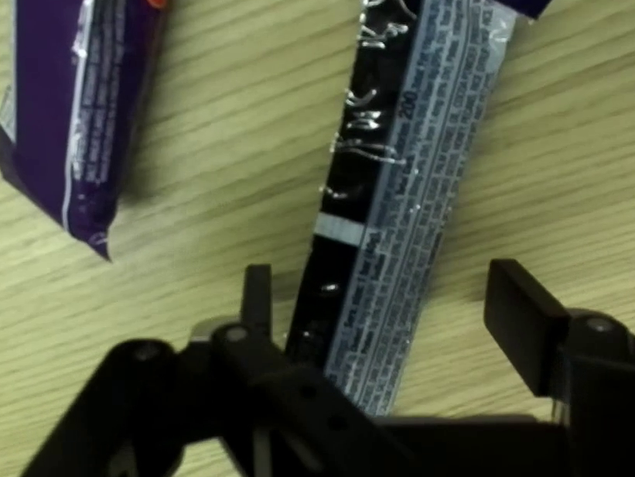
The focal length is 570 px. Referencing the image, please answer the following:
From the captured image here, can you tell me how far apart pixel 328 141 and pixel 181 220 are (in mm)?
51

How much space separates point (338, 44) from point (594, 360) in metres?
0.10

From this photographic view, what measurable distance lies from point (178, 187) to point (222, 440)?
0.258 feet

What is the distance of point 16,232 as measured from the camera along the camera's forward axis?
16.9 centimetres

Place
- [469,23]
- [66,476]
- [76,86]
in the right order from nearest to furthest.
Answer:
1. [66,476]
2. [76,86]
3. [469,23]

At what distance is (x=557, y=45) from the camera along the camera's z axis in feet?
0.55

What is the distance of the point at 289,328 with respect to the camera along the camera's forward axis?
0.617ft

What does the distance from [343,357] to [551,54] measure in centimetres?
11.0

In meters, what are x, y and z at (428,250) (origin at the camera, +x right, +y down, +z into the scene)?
(0.034, 0.004, 0.177)

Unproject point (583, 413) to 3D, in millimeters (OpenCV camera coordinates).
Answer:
(42, 28, 94)

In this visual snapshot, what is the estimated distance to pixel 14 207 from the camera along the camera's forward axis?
0.17 m

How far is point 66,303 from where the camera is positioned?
178 mm

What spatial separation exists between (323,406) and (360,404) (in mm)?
104

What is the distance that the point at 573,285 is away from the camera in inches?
7.55

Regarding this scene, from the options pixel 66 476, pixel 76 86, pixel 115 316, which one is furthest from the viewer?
pixel 115 316

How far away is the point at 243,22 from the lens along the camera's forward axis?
0.16 meters

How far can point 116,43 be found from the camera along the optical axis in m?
0.13

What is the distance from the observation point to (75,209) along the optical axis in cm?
14.4

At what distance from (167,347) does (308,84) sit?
0.287 ft

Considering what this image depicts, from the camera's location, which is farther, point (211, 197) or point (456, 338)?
point (456, 338)

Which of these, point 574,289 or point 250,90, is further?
point 574,289

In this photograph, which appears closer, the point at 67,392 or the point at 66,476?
the point at 66,476

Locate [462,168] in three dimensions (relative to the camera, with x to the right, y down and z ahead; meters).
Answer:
(0.043, -0.021, 0.171)
